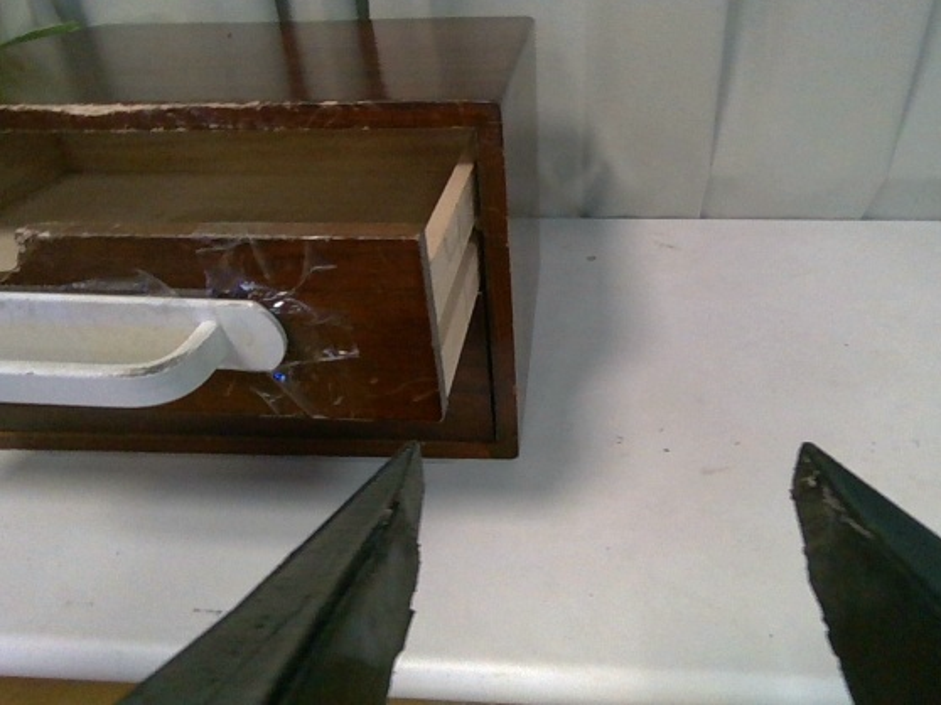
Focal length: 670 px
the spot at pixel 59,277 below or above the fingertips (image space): above
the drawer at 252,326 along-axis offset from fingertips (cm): 12.3
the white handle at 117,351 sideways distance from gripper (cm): left by 16.2
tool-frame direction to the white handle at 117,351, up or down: down
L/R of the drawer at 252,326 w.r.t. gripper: left
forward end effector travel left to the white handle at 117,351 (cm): 12.5
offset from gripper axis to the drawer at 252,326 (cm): left by 10.9 / down by 5.3
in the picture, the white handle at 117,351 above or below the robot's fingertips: above
